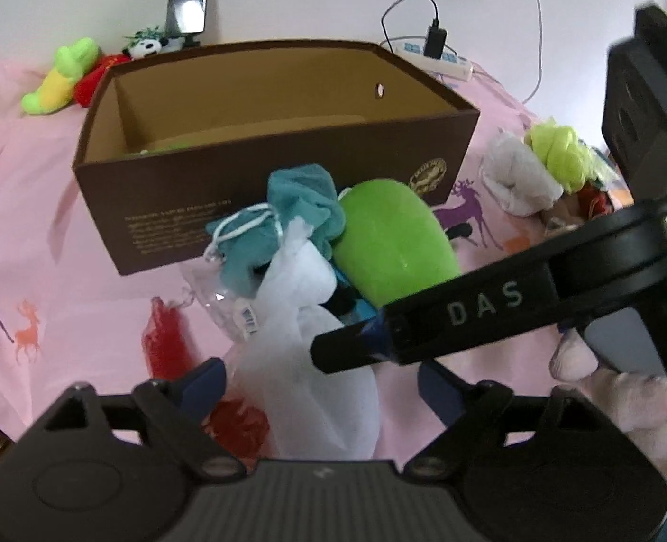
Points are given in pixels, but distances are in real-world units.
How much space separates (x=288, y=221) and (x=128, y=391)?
156 millimetres

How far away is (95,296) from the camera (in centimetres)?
23.8

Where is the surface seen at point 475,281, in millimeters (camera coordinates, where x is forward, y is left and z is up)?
(80, -34, -2)

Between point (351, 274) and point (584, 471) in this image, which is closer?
point (584, 471)

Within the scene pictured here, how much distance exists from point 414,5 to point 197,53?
57.9cm

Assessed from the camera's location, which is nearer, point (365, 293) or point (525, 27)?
point (365, 293)

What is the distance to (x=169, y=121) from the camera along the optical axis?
361 millimetres

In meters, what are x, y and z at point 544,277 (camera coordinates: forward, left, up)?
(0.067, -0.046, -0.001)

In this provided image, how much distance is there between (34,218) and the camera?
29.1 cm

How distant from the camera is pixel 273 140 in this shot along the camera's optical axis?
205 mm

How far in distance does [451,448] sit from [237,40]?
783 mm

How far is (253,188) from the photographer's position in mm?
232

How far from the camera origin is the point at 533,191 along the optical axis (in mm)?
333

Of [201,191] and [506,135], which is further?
[506,135]

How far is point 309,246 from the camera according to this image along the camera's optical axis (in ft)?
0.641

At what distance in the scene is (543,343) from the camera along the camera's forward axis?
26.6 cm

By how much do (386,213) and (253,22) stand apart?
623mm

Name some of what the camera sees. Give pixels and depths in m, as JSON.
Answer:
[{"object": "box", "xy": [240, 176], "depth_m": 0.218}, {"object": "pink cloth", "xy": [55, 247], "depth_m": 0.283}]
